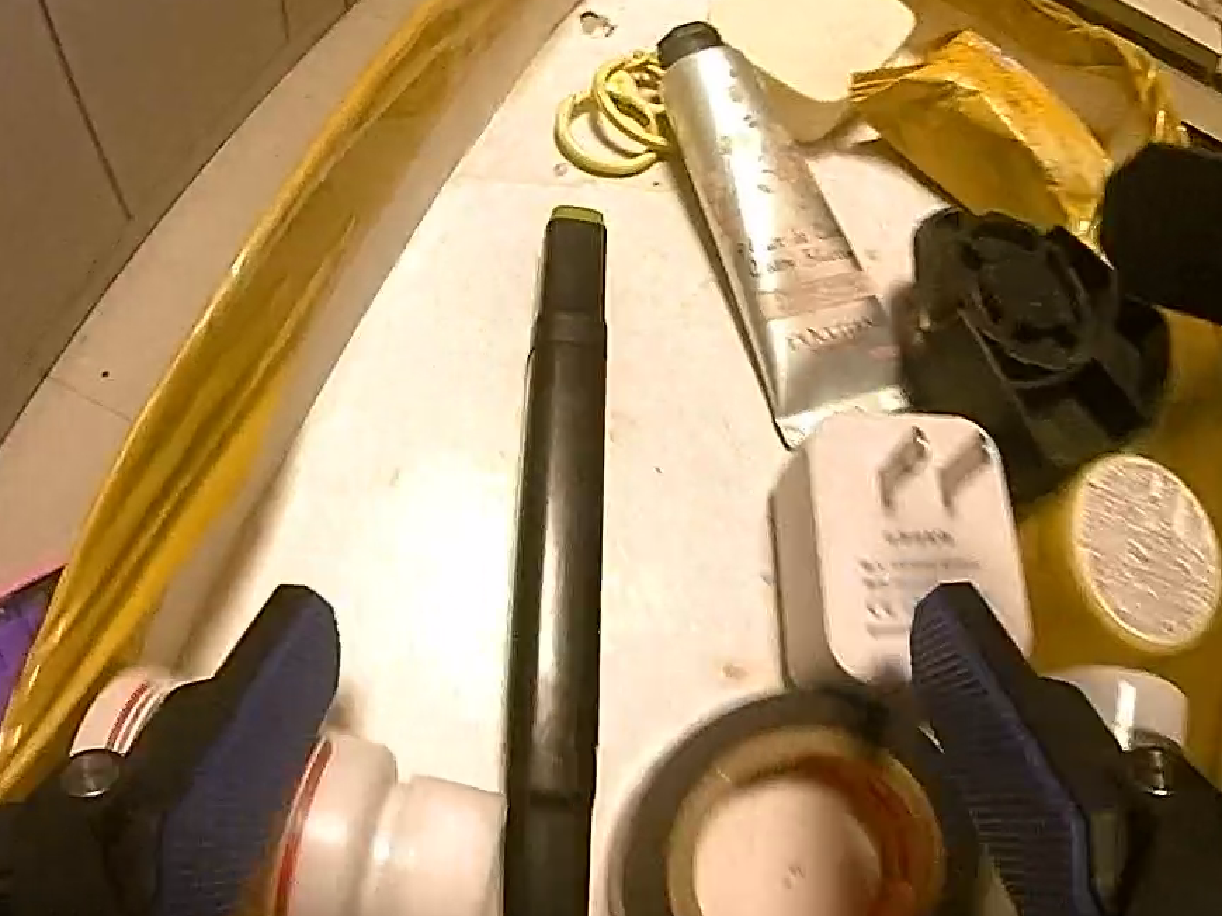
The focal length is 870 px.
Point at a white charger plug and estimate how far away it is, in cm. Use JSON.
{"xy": [891, 551], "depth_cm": 13.8}
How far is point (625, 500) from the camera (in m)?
0.163
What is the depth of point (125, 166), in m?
0.916
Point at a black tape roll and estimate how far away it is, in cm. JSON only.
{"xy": [792, 874], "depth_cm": 12.9}
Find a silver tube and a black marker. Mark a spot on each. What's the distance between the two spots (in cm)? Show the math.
Silver tube: at (778, 228), depth ≈ 18.6 cm
Black marker: at (561, 565), depth ≈ 14.1 cm
Gap in the image plane ≈ 7.7 cm
Depth gap = 18.6 − 14.1 = 4.5 cm
Straight-line distance = √(gap in the image plane² + depth gap²) = √(7.7² + 4.5²) = 8.9 cm
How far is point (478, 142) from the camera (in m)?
0.200
